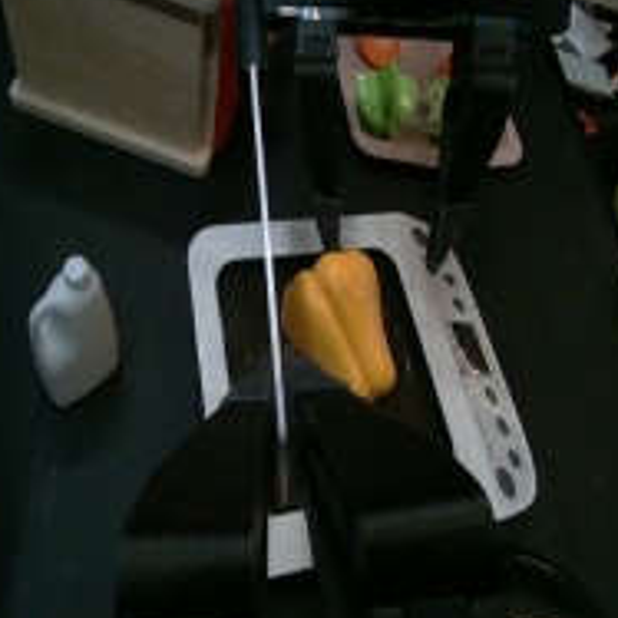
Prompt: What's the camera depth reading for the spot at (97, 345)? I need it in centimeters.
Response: 25.1 cm

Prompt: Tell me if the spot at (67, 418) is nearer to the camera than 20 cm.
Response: no

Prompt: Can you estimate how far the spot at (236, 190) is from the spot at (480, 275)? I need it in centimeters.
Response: 17.1 cm

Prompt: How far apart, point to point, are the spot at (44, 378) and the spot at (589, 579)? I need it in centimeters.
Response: 29.0 cm

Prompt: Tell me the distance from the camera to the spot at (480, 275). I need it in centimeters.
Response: 35.8 cm

